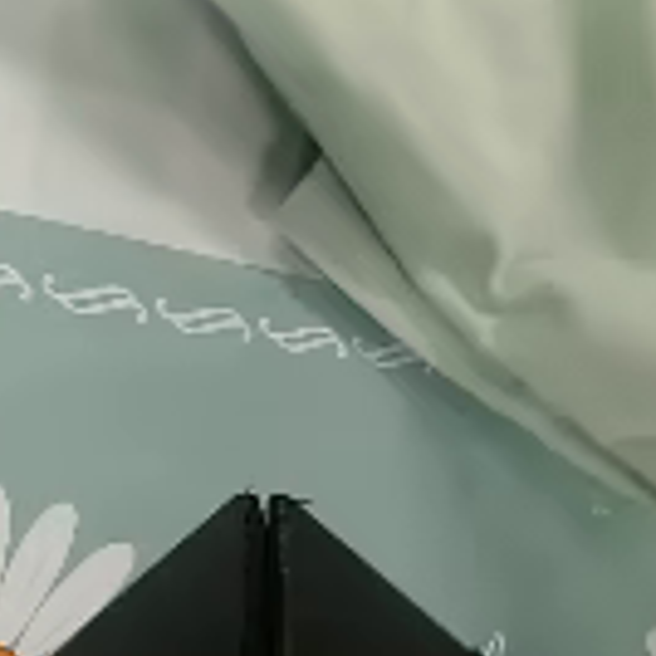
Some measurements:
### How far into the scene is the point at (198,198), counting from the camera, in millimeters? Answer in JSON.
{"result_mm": 345}

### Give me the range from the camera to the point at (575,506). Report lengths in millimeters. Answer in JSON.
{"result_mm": 431}

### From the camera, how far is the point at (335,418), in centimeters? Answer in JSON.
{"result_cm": 37.2}

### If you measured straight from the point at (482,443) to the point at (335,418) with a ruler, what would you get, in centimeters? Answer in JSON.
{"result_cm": 6.2}

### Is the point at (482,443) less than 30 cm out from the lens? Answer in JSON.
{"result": false}

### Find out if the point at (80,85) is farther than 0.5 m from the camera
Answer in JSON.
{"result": false}

